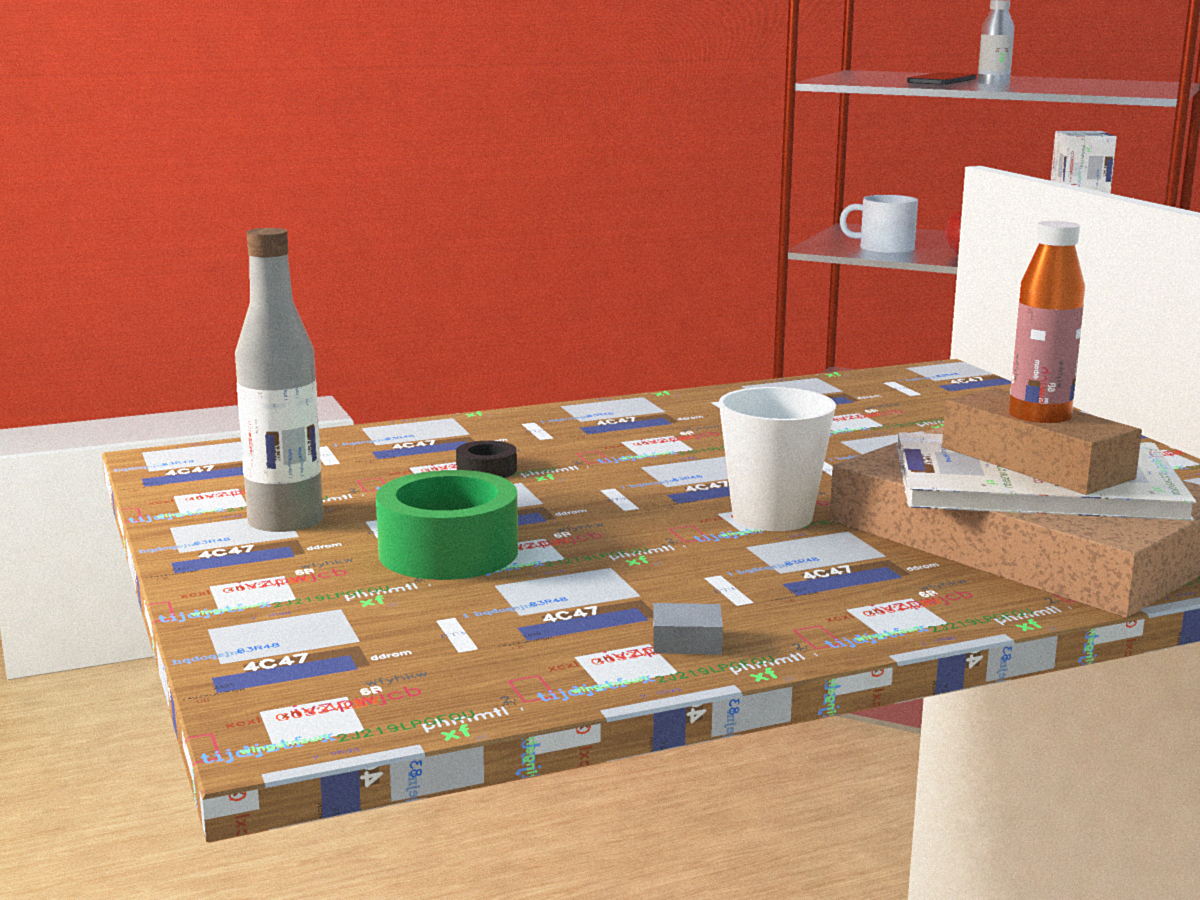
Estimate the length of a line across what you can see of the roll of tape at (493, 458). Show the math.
Real size ≈ 5.2 cm
Edges: (456, 454), (516, 461)
Apparent size = √((516 - 456)² + (461 - 454)²) = 60 px
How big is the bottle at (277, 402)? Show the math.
Real size ≈ 23.5 cm
Edges: (267, 228), (285, 531)
Apparent size = √((285 - 267)² + (531 - 228)²) = 304 px
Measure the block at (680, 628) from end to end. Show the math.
Real size ≈ 4.4 cm
Edges: (653, 628), (722, 629)
Apparent size = √((722 - 653)² + (629 - 628)²) = 69 px
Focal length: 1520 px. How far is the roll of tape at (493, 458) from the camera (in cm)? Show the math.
Depth = focal length × real size / apparent size = 1520 × 5.2 / 60 = 131.7 cm
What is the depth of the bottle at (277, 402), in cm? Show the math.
Depth = focal length × real size / apparent size = 1520 × 23.5 / 304 = 117.5 cm
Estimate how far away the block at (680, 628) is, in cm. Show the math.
Depth = focal length × real size / apparent size = 1520 × 4.4 / 69 = 96.9 cm
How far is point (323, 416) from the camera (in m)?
2.92
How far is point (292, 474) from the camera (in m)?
1.17
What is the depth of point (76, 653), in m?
2.84
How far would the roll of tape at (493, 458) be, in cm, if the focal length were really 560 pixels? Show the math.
Depth = focal length × real size / apparent size = 560 × 5.2 / 60 = 48.5 cm
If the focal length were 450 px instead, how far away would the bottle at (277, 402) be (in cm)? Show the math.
Depth = focal length × real size / apparent size = 450 × 23.5 / 304 = 34.8 cm
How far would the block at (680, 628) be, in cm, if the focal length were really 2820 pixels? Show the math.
Depth = focal length × real size / apparent size = 2820 × 4.4 / 69 = 179.8 cm
